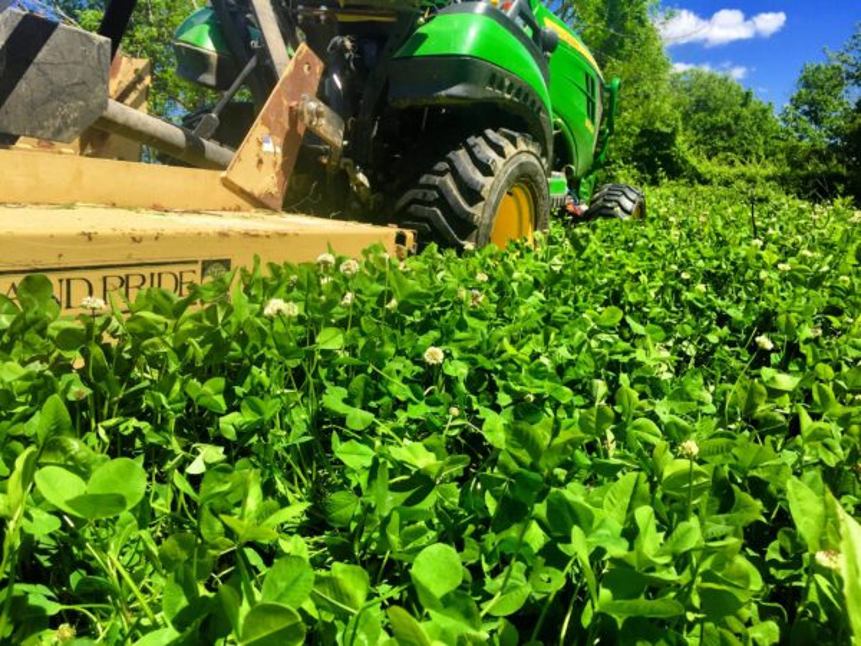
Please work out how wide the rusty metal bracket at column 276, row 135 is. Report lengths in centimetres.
It measures about 17.8 cm.
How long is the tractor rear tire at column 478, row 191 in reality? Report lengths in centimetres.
That's around 57.6 cm.
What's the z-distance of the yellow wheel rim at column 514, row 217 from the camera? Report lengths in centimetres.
Close to 400.1 cm.
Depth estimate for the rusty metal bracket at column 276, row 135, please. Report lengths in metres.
Roughly 3.181 m.
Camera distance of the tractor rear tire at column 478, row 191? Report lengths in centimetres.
Roughly 345.4 cm.
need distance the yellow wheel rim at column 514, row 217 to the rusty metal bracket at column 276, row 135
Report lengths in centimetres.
It's about 121.7 cm.
